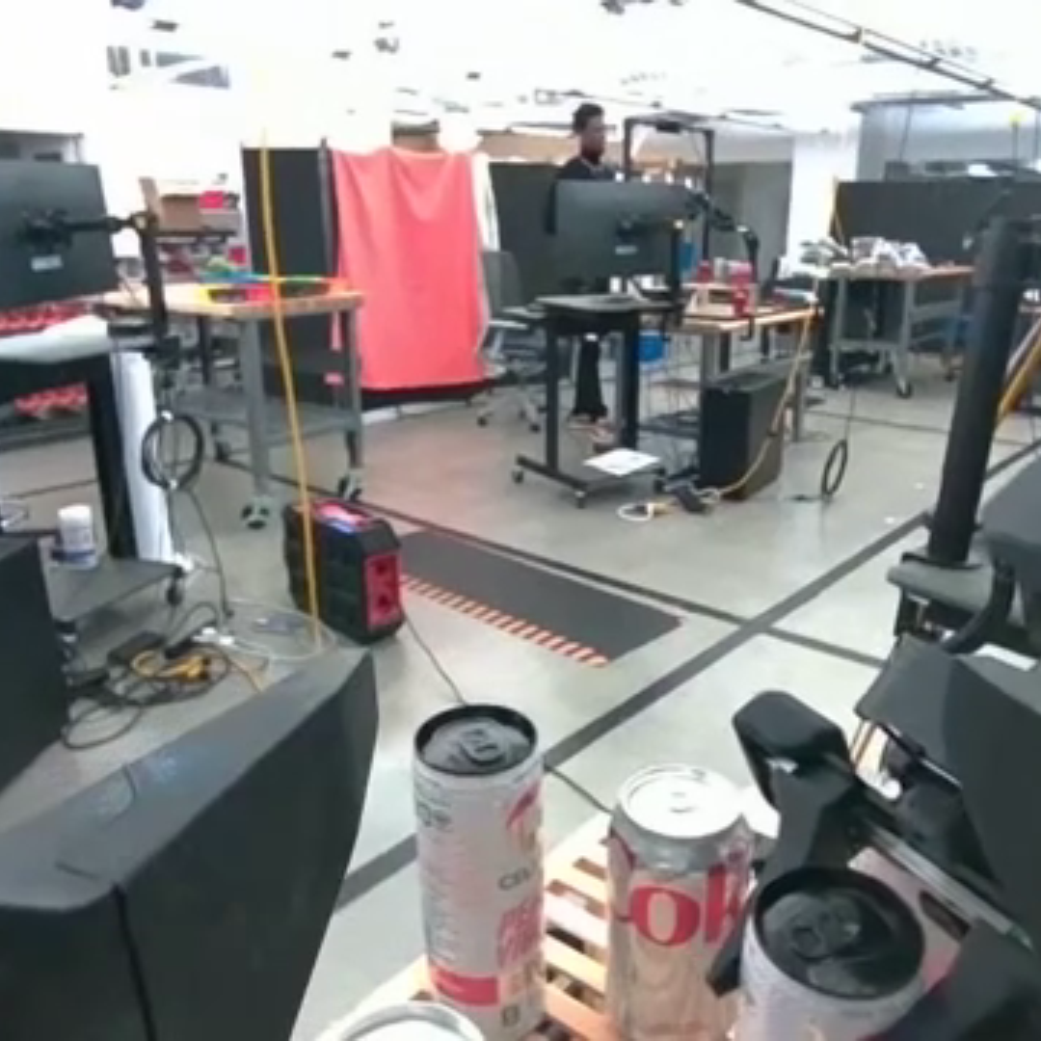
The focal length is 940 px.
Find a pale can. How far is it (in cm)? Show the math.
Position in the image: (837, 929)
Endpoints: (744, 954), (923, 954)
Span in the image = 923 - 744 = 179 px
Physical span ≈ 5.6 cm
Depth = focal length * physical span / span in the image = 940 * 5.6 / 179 = 29.4 cm
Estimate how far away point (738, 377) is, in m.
4.700
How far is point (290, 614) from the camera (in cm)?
331.2
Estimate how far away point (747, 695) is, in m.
2.839
